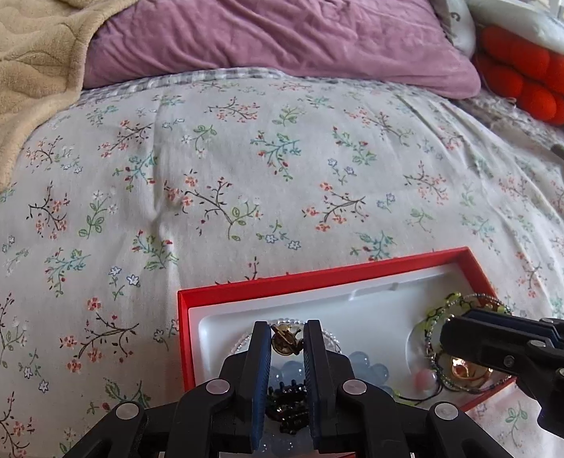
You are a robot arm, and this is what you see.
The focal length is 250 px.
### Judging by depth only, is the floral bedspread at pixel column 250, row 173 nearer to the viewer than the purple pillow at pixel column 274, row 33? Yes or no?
Yes

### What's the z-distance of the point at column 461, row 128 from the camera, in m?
The camera is 0.348m from the point at column 461, row 128.

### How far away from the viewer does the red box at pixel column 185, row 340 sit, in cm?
It's roughly 11.9cm from the lens.

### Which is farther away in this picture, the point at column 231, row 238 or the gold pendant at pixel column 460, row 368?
Looks like the point at column 231, row 238.

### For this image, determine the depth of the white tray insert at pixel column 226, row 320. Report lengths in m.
Roughly 0.141m from the viewpoint.

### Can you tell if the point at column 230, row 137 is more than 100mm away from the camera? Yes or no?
Yes

